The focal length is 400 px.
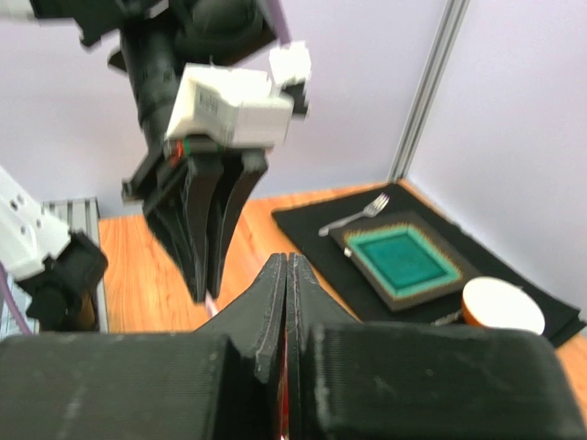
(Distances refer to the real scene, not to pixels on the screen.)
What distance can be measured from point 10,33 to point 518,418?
2.380 feet

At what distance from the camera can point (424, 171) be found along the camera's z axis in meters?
0.98

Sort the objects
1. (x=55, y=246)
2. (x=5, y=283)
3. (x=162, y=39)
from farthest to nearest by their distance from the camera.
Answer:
1. (x=5, y=283)
2. (x=55, y=246)
3. (x=162, y=39)

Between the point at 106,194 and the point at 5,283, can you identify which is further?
the point at 106,194

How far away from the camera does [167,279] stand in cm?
62.1

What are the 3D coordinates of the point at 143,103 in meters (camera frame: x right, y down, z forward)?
(-0.104, -0.081, 0.270)

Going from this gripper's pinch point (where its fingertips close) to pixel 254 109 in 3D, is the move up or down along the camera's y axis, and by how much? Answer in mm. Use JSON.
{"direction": "up", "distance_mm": 71}

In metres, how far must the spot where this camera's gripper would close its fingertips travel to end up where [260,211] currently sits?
0.65

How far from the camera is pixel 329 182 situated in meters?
0.98

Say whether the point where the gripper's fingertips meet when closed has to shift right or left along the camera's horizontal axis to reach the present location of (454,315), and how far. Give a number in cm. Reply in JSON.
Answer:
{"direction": "right", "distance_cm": 26.0}

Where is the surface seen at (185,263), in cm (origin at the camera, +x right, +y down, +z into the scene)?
(-8.2, 3.3, 29.8)

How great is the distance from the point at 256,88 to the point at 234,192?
0.279 feet

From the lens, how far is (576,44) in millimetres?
631

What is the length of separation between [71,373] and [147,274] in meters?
0.63

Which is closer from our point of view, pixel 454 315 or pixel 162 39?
pixel 162 39

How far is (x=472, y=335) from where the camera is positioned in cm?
3.4

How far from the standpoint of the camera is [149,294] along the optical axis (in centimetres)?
59.2

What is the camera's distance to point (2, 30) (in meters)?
0.54

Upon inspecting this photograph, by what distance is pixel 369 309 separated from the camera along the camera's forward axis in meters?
0.62

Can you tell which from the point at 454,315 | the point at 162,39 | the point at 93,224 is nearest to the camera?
the point at 162,39

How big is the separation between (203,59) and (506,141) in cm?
68.6

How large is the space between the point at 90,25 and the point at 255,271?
0.47 m

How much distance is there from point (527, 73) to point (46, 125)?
2.758 ft

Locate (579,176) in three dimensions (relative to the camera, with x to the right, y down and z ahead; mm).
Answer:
(470, -72, 651)

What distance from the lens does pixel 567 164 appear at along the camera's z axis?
66.7 centimetres

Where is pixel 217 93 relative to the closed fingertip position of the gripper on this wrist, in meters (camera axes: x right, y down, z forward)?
(-0.034, -0.079, 0.045)

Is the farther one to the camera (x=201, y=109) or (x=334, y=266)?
(x=334, y=266)
